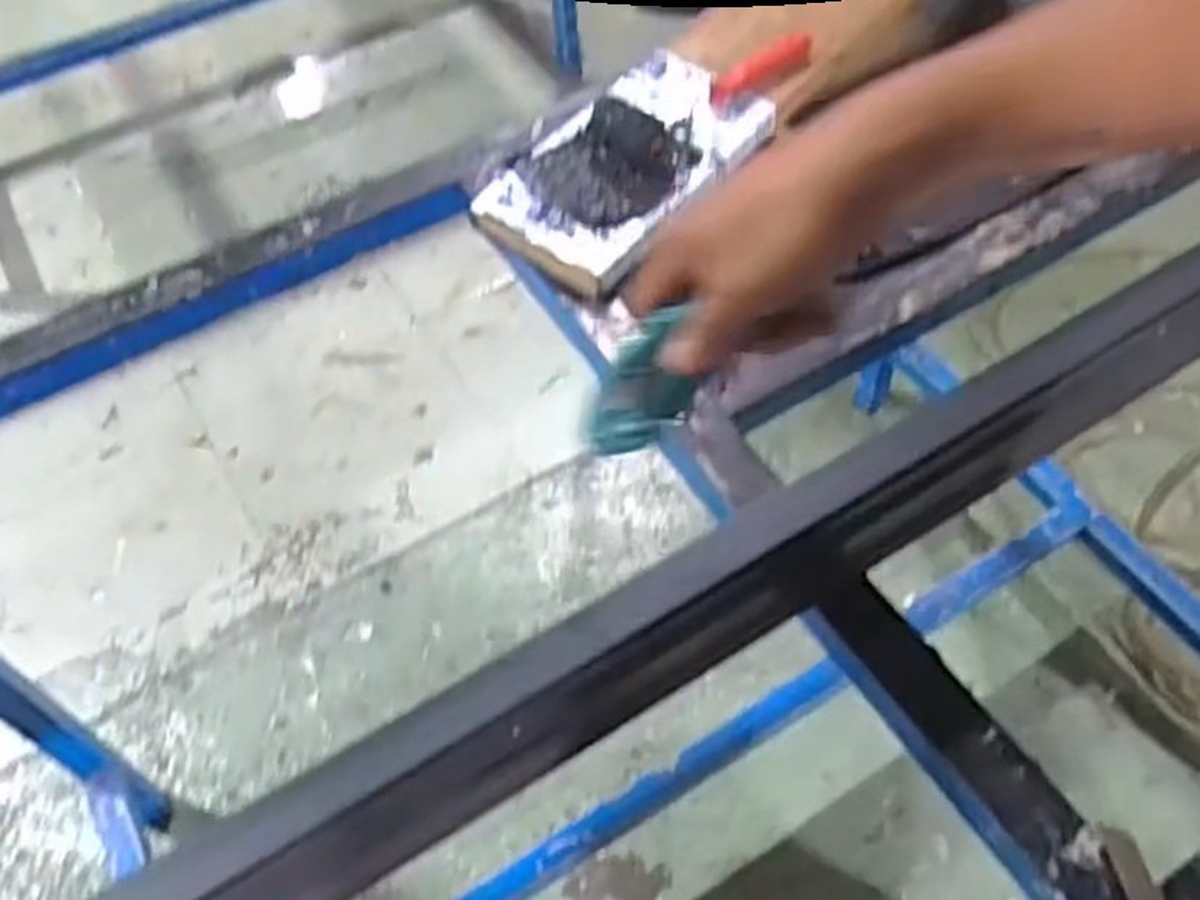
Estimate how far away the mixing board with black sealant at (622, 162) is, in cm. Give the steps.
Endpoints: (713, 72), (526, 260)
True span ≈ 22.2 cm
Span in the image = √((713 − 526)² + (260 − 72)²) = 265 px
Focal length ≈ 1090 px
Depth = focal length × true span / span in the image = 1090 × 22.2 / 265 = 91.3 cm
